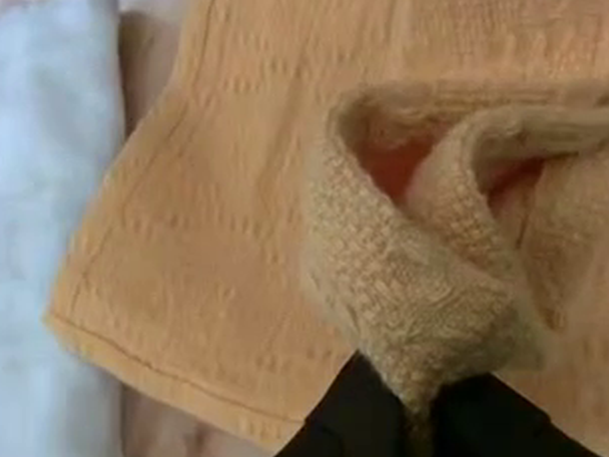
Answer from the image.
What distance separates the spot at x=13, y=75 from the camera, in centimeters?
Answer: ~32.8cm
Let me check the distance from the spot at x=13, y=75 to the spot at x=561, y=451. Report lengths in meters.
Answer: ~0.329m
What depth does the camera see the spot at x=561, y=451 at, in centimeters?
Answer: ~6.4cm
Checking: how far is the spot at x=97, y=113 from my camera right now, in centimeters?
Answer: ~31.2cm
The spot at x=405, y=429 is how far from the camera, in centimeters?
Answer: ~8.3cm
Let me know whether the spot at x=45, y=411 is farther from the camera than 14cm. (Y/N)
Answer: Y
